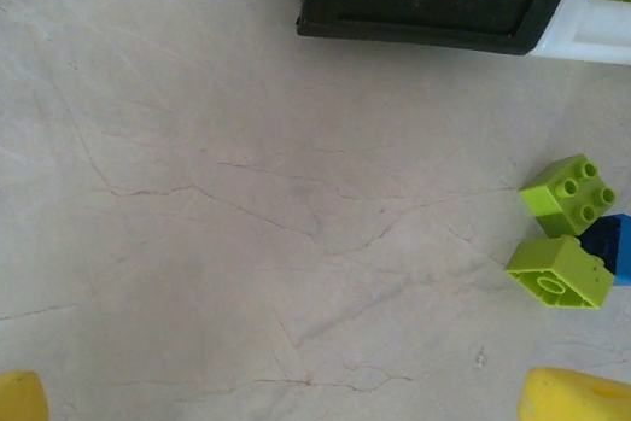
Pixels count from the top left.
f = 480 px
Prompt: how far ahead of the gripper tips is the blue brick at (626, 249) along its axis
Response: About 12.7 cm along the axis.

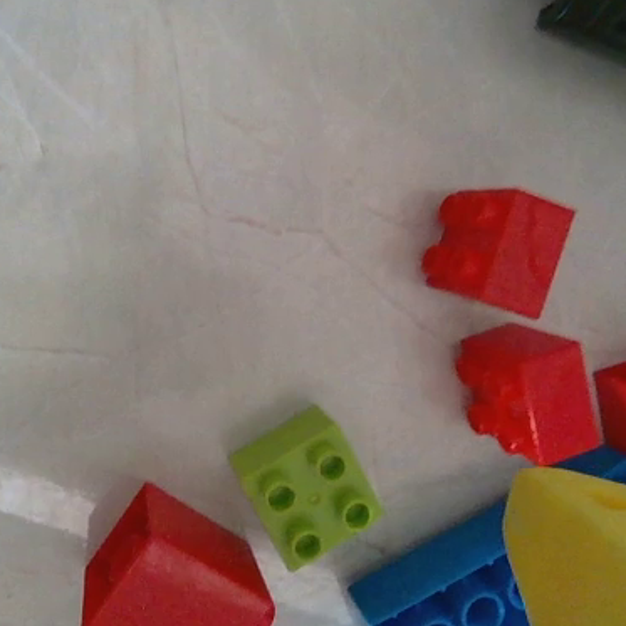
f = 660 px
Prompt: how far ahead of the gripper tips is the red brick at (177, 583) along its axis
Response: About 4.3 cm along the axis.

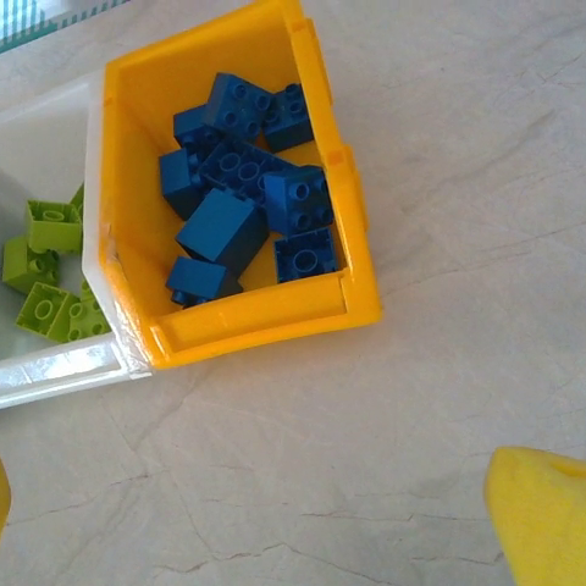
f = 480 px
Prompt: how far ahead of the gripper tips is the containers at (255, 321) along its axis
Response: About 13.5 cm along the axis.

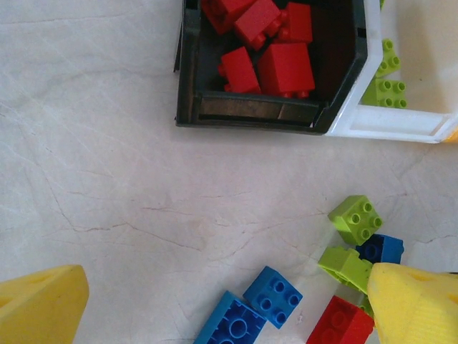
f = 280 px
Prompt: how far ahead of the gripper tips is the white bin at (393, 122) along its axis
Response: About 15.9 cm along the axis.

